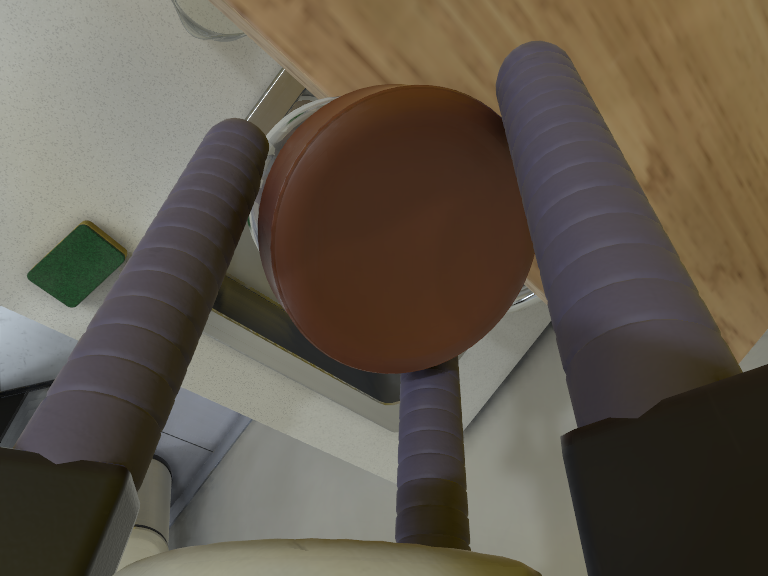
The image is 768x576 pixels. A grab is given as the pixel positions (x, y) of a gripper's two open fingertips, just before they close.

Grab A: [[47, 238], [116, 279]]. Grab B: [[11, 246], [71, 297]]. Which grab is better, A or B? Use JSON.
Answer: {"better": "A", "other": "finger_hits_object"}

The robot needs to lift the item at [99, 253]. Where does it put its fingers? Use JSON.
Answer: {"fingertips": [[49, 238], [110, 283]]}

